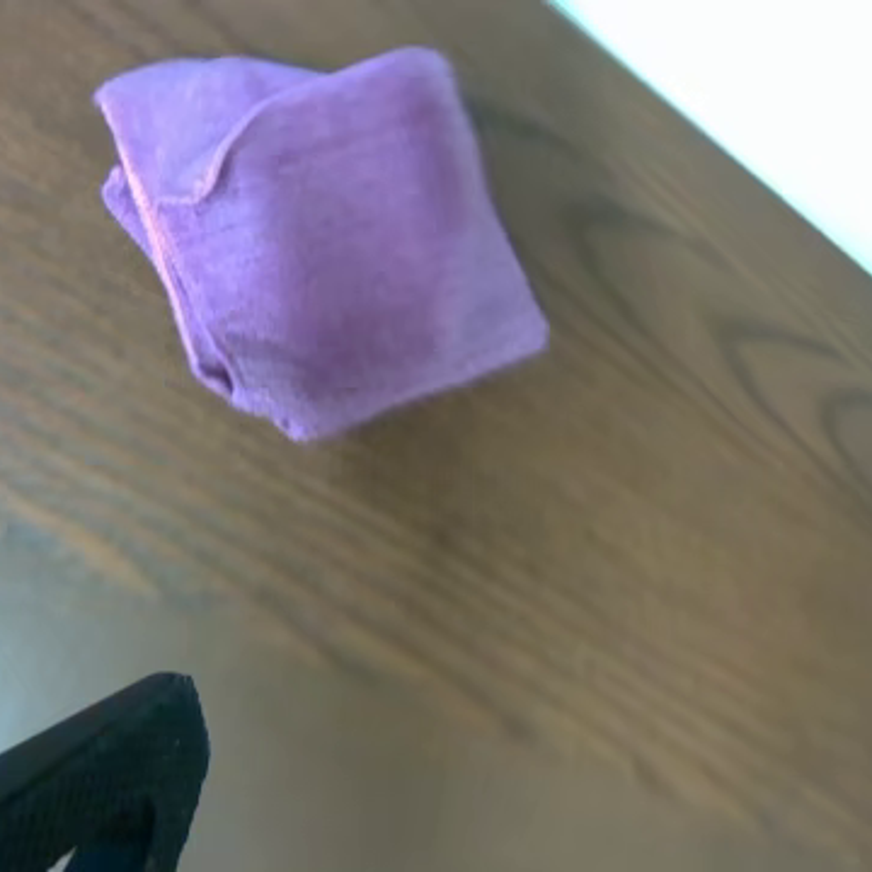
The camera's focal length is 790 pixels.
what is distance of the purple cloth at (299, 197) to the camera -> 30.4 cm from the camera.
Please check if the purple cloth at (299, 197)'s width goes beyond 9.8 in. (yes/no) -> No.
